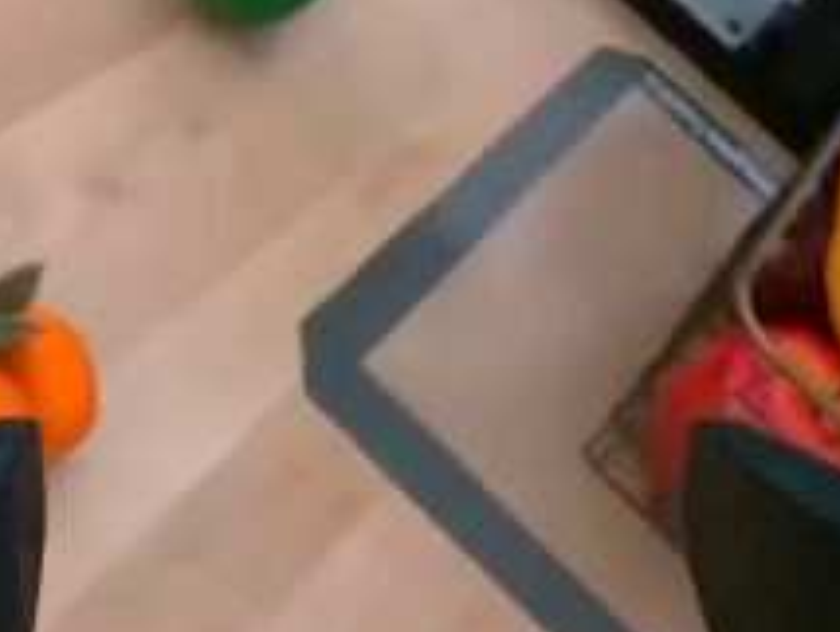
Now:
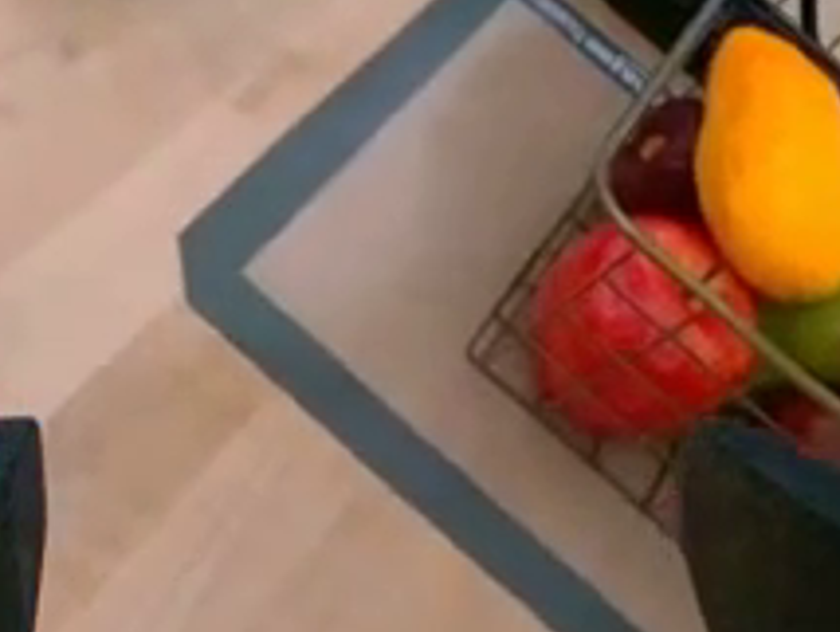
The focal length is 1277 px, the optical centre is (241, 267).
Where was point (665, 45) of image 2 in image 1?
[798, 149]
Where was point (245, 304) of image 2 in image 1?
[362, 395]
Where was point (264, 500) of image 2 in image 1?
[379, 600]
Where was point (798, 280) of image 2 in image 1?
out of view
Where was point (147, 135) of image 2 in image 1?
[270, 221]
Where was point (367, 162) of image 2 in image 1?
[486, 254]
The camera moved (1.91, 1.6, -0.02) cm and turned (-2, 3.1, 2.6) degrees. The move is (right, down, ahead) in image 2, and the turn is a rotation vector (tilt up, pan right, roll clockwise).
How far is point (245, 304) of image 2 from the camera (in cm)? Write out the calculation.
Same point in image 1: (362, 395)
Lens distortion: small
Corrected for the turn = (362, 395) rotated by (2, -3.1, -2.6) degrees = (297, 346)
Disparity in x = 297 − 245 = 52 px
Pixels from centre = 297 − 241 = 56 px
Depth = (focal length × move right − pixels from centre × move ahead) ÷ disparity = (1277 × 1.91 − 56 × (-0.02)) ÷ 52 = (2439.07 − (-1.12)) ÷ 52 = 2440.19 ÷ 52 = 46.9 cm
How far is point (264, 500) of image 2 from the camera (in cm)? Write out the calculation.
Same point in image 1: (379, 600)
Lens distortion: small
Corrected for the turn = (379, 600) rotated by (2, -3.1, -2.6) degrees = (322, 546)
Disparity in x = 322 − 264 = 58 px
Pixels from centre = 322 − 241 = 81 px
Depth = (focal length × move right − pixels from centre × move ahead) ÷ disparity = (1277 × 1.91 − 81 × (-0.02)) ÷ 58 = (2439.07 − (-1.62)) ÷ 58 = 2440.69 ÷ 58 = 42.1 cm
